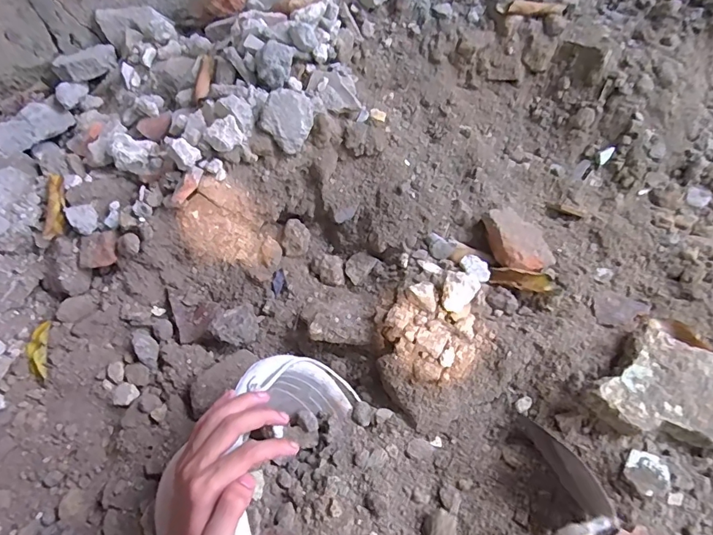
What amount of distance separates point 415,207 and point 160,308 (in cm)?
40.5

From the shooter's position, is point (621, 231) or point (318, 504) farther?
point (621, 231)

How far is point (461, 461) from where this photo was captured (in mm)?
552

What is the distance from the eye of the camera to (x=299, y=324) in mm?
621

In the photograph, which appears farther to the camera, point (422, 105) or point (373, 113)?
point (422, 105)

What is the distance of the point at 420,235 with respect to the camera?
0.650 metres

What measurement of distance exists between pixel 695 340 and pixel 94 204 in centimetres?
81.4

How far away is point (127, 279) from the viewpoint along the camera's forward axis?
24.22 inches

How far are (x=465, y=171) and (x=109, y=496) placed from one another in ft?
2.124

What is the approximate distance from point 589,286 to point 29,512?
0.789 meters

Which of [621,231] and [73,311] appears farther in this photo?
[621,231]

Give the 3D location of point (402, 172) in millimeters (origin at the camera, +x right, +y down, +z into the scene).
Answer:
(64, -137, 659)

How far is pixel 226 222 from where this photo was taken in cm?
62.5

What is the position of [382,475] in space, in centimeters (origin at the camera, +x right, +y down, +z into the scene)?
(2.8, 23.1, 50.6)

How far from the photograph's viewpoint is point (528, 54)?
0.718 metres

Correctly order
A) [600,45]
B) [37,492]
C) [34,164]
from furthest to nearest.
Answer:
[600,45] > [34,164] > [37,492]

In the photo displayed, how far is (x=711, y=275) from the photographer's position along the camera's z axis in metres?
0.648

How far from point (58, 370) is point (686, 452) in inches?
30.49

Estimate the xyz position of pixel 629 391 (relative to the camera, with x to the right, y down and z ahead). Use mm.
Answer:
(294, 135, 521)

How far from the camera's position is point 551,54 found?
2.383 feet

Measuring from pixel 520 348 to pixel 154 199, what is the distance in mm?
508

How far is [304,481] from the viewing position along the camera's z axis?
50.1 centimetres

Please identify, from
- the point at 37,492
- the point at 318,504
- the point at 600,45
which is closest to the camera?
the point at 318,504
